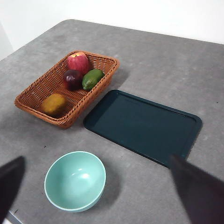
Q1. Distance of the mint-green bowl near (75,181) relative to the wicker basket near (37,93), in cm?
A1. around 29.9 cm

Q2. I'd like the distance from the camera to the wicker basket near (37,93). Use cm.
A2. around 62.7 cm

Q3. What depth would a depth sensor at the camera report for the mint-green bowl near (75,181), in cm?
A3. around 45.4 cm

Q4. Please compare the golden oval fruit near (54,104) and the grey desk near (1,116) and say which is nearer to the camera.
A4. the golden oval fruit

